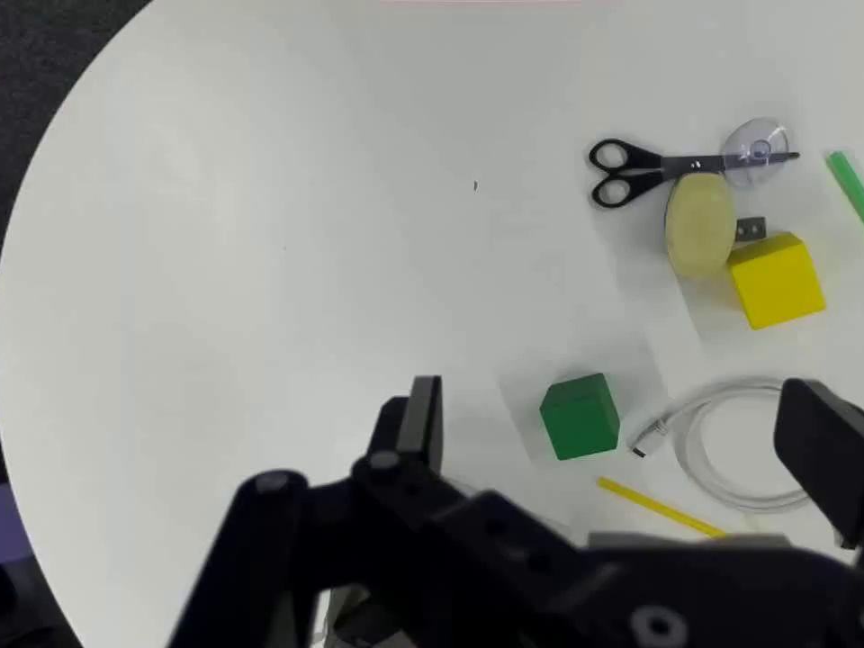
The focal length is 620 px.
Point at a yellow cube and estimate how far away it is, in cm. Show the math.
Location: (778, 280)
Opposite edges: (762, 241), (788, 321)
Size in pixels = √((788 − 762)² + (321 − 241)²) = 84 px
True size ≈ 5.8 cm
Distance from the camera = focal length × true size ÷ size in pixels = 620 × 5.8 ÷ 84 = 42.8 cm
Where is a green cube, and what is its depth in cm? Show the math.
Location: (580, 419)
Opposite edges: (572, 379), (590, 455)
Size in pixels = √((590 − 572)² + (455 − 379)²) = 78 px
True size ≈ 6.4 cm
Distance from the camera = focal length × true size ÷ size in pixels = 620 × 6.4 ÷ 78 = 50.9 cm
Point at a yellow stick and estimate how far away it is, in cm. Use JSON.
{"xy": [661, 507], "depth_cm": 54.7}
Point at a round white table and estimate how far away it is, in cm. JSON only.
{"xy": [279, 270], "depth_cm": 57.8}
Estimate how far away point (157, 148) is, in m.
0.575
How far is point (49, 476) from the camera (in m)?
0.745
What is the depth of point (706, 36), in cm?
43.3
